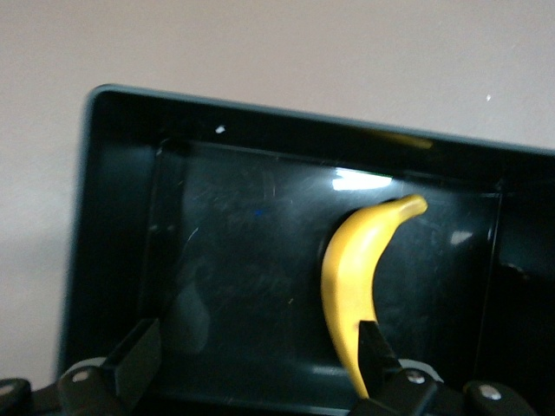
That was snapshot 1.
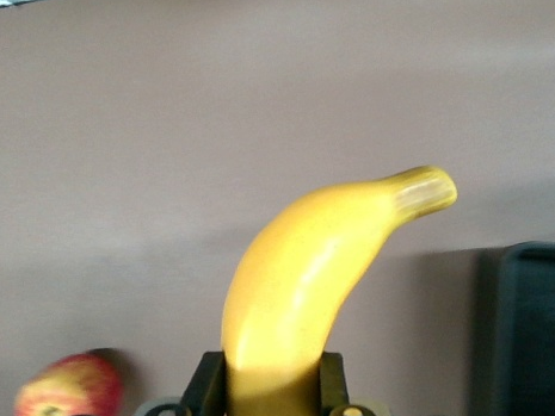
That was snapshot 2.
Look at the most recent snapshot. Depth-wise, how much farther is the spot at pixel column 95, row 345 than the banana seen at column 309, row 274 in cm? 27
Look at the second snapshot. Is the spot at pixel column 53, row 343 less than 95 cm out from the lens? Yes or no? yes
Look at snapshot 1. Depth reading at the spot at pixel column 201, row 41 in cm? 28
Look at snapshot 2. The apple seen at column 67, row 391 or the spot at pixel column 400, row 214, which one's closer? spot at pixel column 400, row 214
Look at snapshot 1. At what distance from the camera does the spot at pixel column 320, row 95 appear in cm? 29
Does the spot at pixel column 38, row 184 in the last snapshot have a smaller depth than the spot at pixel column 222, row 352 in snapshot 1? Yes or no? no
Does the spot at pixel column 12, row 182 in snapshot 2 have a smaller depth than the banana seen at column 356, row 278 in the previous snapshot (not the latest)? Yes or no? no
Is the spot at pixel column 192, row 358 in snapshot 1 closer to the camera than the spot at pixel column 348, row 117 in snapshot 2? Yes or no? yes
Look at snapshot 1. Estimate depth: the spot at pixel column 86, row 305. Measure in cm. 20
